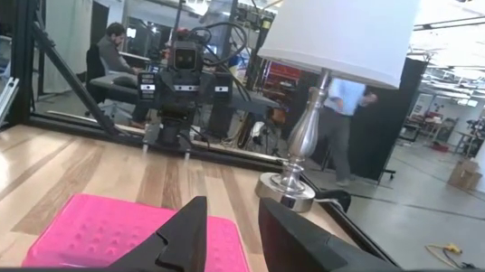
The estimated length of the box at 465,177 is 0.47m.
The camera depth at the box at 465,177 is 4.64m.
